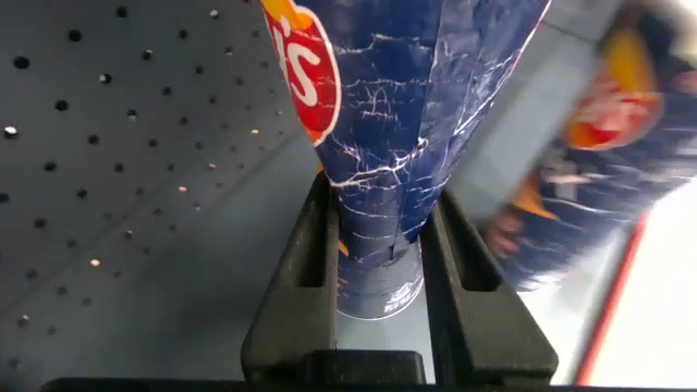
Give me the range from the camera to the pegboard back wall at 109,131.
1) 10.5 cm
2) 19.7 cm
2) 19.7 cm

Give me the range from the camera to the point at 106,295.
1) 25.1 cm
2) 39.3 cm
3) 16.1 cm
1) 25.1 cm

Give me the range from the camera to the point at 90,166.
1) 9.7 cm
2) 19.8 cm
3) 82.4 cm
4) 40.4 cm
2) 19.8 cm

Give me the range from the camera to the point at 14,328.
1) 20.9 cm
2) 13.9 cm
1) 20.9 cm

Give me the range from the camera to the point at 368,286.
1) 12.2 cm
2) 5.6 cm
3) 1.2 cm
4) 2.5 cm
1) 12.2 cm

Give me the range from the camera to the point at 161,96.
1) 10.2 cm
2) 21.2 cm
2) 21.2 cm

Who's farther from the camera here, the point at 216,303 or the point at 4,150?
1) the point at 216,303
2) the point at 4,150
1) the point at 216,303

